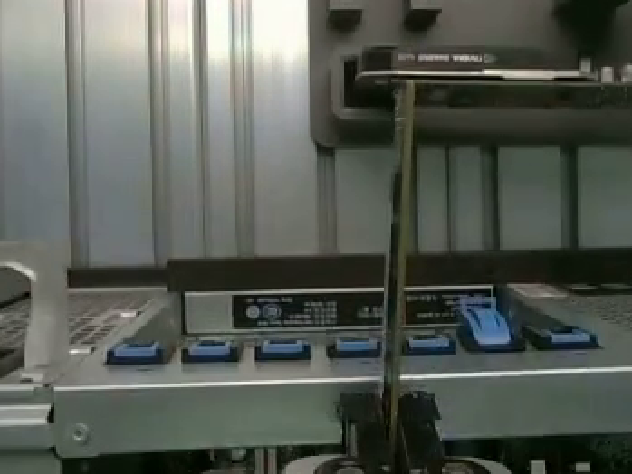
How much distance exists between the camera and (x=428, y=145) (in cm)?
34.6

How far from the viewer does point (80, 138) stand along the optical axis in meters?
0.341

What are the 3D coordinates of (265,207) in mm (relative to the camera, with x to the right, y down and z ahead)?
(-24, -15, 344)

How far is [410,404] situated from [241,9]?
0.242m

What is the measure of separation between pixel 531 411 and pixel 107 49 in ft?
0.845

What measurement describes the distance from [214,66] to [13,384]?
0.645 feet

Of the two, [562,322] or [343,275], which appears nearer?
[562,322]

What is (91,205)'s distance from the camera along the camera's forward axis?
343 millimetres

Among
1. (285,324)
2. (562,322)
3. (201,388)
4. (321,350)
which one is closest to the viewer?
(201,388)

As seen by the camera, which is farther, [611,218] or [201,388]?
[611,218]

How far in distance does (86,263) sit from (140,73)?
94 millimetres

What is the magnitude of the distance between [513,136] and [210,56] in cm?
15.2

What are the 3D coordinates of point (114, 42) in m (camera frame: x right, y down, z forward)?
(-0.096, -0.093, 0.338)

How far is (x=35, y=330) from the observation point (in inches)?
8.16

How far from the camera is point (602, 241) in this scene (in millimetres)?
349

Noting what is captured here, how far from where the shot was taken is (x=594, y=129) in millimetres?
345

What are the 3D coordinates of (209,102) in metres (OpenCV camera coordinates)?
(-0.051, -0.065, 0.340)

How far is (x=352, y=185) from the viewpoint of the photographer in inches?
13.58

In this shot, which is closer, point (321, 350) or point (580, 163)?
point (321, 350)

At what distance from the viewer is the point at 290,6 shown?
336 mm

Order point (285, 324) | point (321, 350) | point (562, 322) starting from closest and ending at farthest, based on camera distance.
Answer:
point (321, 350), point (562, 322), point (285, 324)

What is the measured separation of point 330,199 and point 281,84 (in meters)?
0.060

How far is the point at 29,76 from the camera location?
33.9 cm
